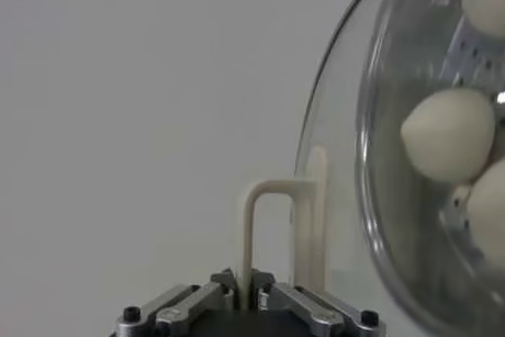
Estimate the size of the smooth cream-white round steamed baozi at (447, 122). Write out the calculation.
Physical span ≈ 6.6 cm
Edge pixels: (447, 90), (447, 181)
Apparent span = 181 - 90 = 91 px
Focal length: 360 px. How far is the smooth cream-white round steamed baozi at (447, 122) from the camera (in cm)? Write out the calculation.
Depth = focal length * physical span / apparent span = 360 * 6.6 / 91 = 26.1 cm
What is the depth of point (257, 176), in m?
0.549
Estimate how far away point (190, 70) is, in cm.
54.8
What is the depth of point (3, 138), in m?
0.536
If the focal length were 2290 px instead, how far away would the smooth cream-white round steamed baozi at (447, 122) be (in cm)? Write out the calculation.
Depth = focal length * physical span / apparent span = 2290 * 6.6 / 91 = 166.1 cm
